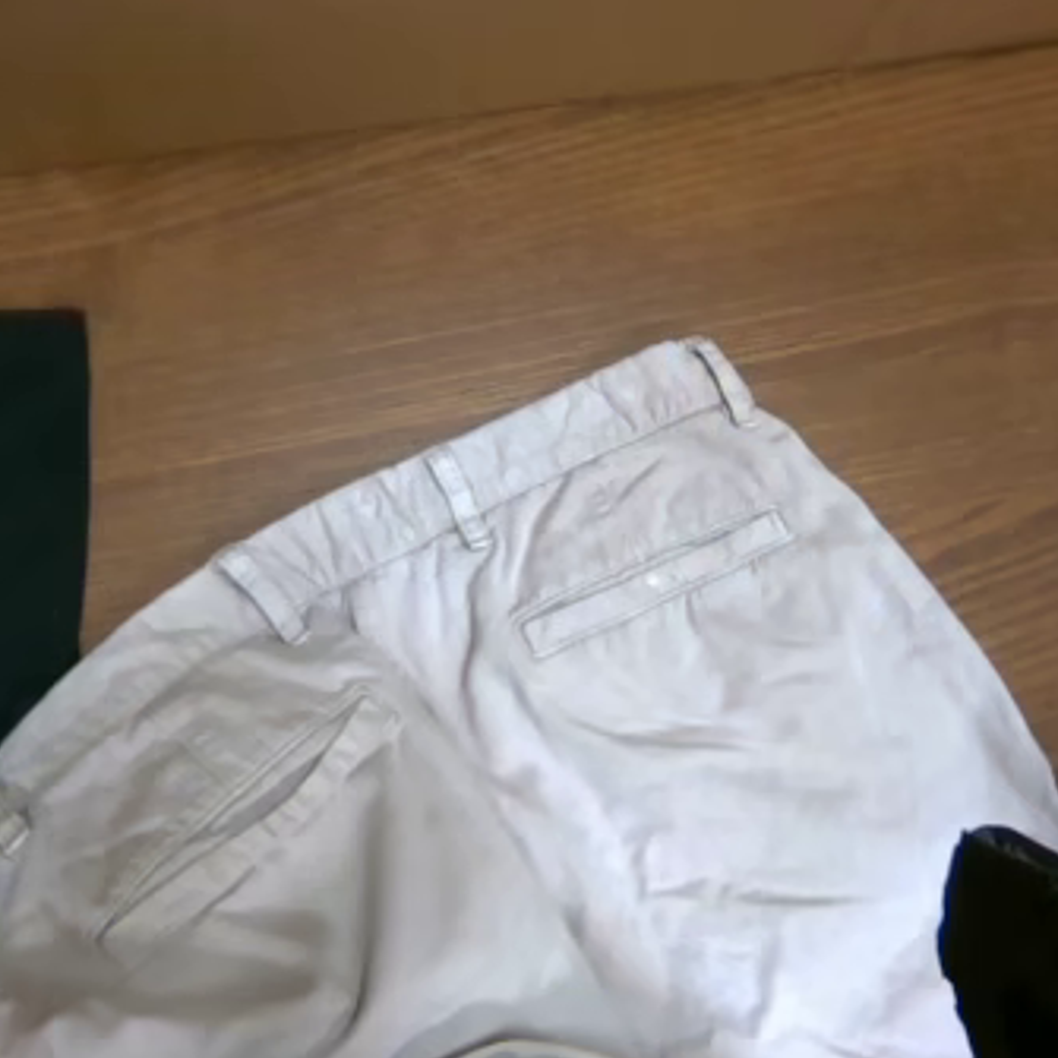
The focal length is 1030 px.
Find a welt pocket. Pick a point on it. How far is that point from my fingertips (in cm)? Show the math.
Where the fingertips would meet: pixel (451, 862), depth ~ 9.5 cm
Welt pocket: pixel (699, 560), depth ~ 49.6 cm
Ahead = object depth - fingertip depth = 49.6 - 9.5 = 40.1 cm
Right of the fingertips ~ 11.6 cm
Down from the fingertips ~ -0.4 cm
Straight-line distance = sqrt(ahead**2 + right**2 + down**2) = sqrt(40.1**2 + 11.6**2 + (-0.4)**2) = 41.7 cm
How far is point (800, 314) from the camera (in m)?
0.537
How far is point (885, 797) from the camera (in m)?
0.477
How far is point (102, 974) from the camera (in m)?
0.393
